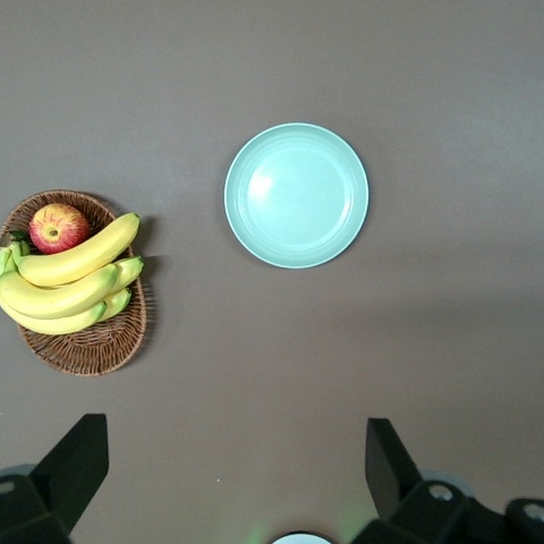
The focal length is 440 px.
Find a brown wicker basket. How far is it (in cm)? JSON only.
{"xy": [96, 350], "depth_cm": 68.2}
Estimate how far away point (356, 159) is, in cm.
59.4
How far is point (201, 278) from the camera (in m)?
0.662
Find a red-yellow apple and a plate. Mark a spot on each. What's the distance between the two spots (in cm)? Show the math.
Red-yellow apple: at (59, 227), depth ~ 59.3 cm
Plate: at (296, 189), depth ~ 62.6 cm
Offset in the image plane ~ 32.8 cm
Depth offset = 62.6 - 59.3 = 3.3 cm
Total distance = sqrt(offset in the image plane**2 + depth offset**2) = sqrt(32.8**2 + 3.3**2) = 33.0 cm
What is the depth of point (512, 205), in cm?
61.3
